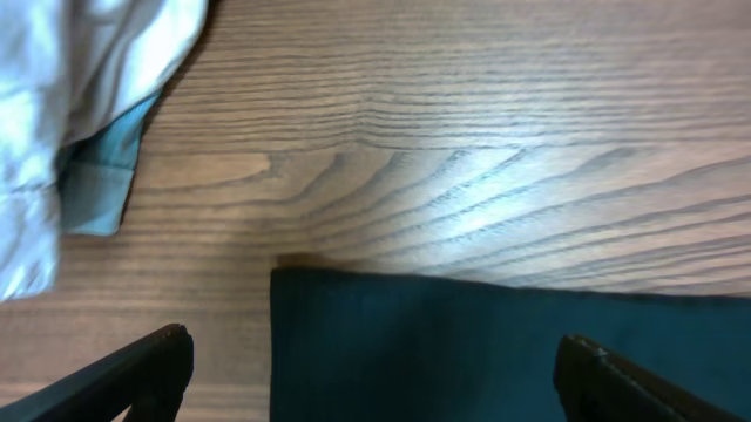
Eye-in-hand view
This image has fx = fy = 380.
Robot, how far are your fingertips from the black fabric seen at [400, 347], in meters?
My estimate: 0.107 metres.
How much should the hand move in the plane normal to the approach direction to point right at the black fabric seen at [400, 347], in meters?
It's 0.013 metres to the right and 0.077 metres down in the gripper's frame.
